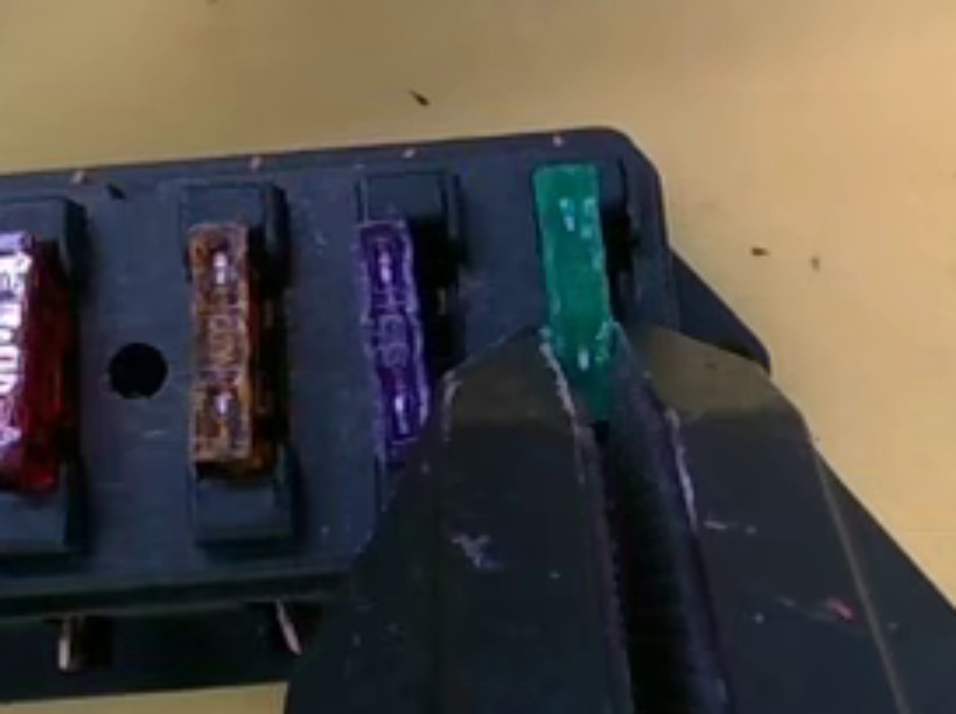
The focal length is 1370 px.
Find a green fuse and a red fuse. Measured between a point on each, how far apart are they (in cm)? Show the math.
Green fuse: at (569, 190), depth ~ 10.5 cm
Red fuse: at (22, 309), depth ~ 11.2 cm
Offset in the image plane ~ 4.5 cm
Depth offset = 11.2 - 10.5 = 0.7 cm
Straight-line distance = sqrt(offset in the image plane**2 + depth offset**2) = sqrt(4.5**2 + 0.7**2) = 4.6 cm
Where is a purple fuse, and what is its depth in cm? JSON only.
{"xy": [386, 250], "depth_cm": 11.4}
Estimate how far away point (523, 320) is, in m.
0.116
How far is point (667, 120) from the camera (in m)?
0.148
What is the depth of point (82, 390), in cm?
11.6
